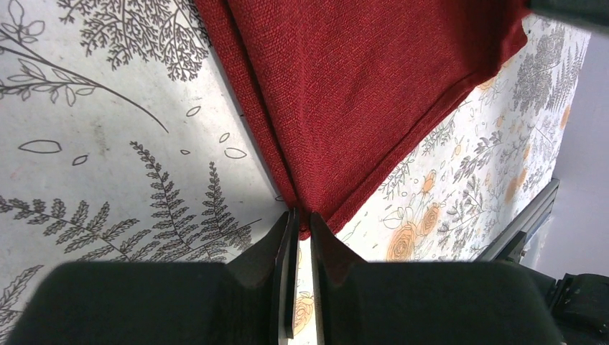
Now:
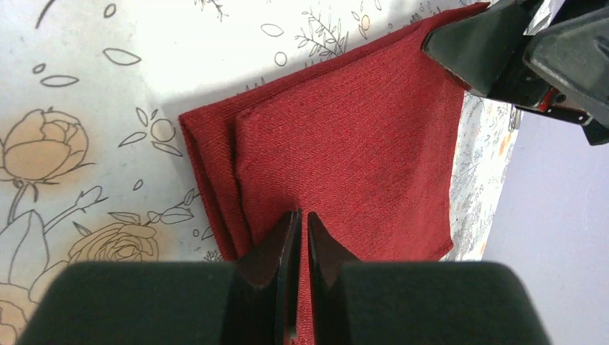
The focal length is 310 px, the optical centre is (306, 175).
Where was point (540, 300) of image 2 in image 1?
on the gripper
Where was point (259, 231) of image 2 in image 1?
moved
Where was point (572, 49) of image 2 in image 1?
out of view
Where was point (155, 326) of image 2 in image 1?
on the gripper
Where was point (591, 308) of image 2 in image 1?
out of view
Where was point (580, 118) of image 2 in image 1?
out of view
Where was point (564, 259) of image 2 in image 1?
out of view
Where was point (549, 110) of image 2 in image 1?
out of view
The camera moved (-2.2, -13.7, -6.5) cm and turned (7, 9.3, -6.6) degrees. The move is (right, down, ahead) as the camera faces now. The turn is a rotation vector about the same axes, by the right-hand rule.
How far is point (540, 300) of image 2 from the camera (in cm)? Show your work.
Match in image 1: it moves with the camera, so can't triangulate
Estimated depth ~ 3.1 cm
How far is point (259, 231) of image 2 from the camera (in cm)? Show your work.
Match in image 1: it moved, so can't triangulate
Estimated depth ~ 12.7 cm
